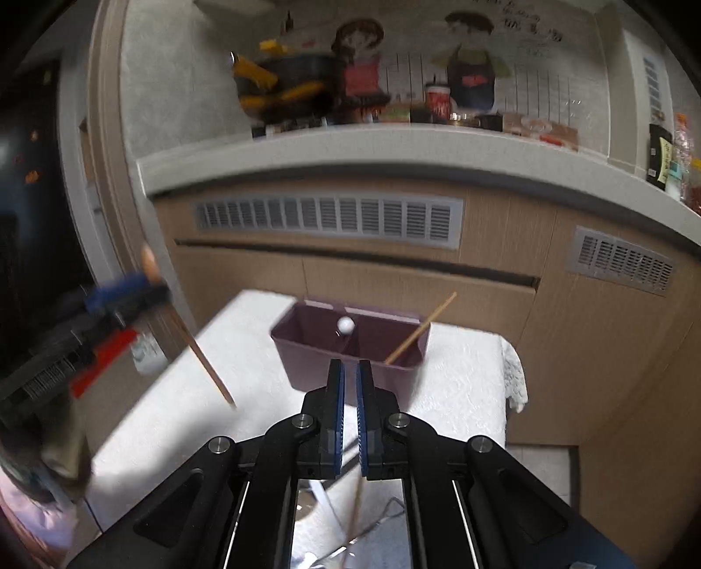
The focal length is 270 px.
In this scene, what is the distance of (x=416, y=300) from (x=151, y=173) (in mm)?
730

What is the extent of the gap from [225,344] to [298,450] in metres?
0.451

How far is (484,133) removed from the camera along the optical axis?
27.1 cm

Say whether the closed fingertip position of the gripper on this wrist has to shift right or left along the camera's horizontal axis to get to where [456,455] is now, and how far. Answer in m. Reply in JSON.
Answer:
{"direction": "right", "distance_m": 0.030}

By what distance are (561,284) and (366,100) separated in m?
0.841

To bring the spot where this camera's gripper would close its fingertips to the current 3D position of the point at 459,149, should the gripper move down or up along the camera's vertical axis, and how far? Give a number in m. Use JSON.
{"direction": "up", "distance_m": 0.231}

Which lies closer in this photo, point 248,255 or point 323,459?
point 323,459

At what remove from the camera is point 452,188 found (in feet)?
1.150

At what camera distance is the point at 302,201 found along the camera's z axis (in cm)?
45.2

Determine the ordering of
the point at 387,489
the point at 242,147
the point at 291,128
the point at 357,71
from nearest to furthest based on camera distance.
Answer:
1. the point at 387,489
2. the point at 242,147
3. the point at 291,128
4. the point at 357,71

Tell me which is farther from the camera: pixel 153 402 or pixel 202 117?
pixel 202 117

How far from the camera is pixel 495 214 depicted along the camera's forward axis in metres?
0.345

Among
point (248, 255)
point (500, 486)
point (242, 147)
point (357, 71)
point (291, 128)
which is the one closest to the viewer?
point (500, 486)

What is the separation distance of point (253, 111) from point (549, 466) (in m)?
1.400

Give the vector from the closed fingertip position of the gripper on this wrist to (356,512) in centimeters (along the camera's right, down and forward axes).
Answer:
(0.8, 19.9, 9.7)

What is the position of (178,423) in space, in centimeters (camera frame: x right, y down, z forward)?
(-25.9, 19.1, 31.7)

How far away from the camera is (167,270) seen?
2.319 feet

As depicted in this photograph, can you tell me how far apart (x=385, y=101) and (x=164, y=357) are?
1472 mm

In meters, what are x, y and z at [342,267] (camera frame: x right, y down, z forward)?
(-0.011, -0.055, 0.502)

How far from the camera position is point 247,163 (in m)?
0.417

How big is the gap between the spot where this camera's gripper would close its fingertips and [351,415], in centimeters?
24.3

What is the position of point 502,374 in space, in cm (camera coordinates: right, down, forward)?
(24.5, 12.3, 36.7)

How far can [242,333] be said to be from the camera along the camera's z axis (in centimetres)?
48.6

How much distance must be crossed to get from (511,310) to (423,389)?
0.215m

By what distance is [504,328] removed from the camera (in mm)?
436

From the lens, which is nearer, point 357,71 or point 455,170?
point 455,170

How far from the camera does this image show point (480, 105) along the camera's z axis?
636 millimetres
